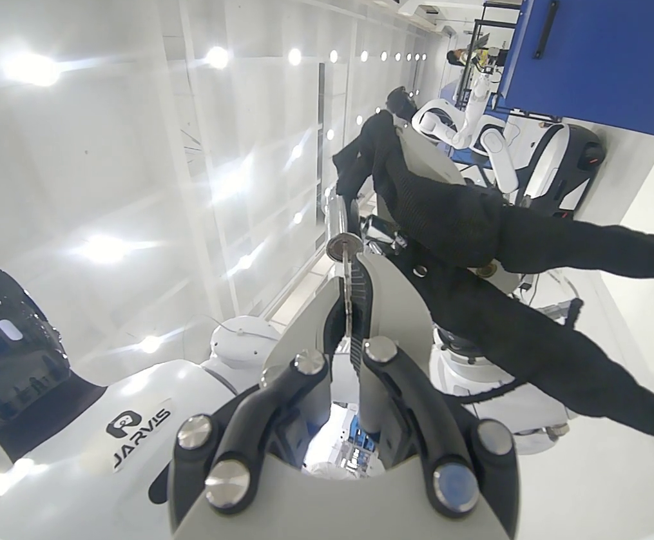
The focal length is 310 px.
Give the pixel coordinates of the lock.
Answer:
(339,218)

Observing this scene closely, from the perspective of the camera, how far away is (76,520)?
0.273 meters

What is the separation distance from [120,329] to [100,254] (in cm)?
87.7

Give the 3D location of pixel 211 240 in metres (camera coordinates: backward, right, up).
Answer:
(-4.184, -1.501, 0.410)

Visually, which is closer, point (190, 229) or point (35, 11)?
point (35, 11)

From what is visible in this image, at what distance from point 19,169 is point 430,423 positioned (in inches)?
141.66

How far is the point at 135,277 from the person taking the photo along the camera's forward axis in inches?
136.80

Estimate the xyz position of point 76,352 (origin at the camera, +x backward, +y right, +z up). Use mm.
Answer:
(-3127, -2553, -843)

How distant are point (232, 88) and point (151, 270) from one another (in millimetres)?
2377

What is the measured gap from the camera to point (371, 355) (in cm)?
8.6

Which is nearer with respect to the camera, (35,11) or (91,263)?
(35,11)

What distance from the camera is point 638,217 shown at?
0.432 m

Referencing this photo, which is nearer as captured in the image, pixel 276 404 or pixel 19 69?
pixel 276 404

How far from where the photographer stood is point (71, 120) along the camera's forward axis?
2651 mm

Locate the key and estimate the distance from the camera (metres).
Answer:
[346, 292], 0.117 metres

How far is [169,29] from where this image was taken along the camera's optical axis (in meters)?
3.032

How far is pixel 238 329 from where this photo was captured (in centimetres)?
55.0

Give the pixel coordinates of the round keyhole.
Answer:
(344, 247)

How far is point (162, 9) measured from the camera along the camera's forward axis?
2.919m

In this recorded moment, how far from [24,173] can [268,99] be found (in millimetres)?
2913
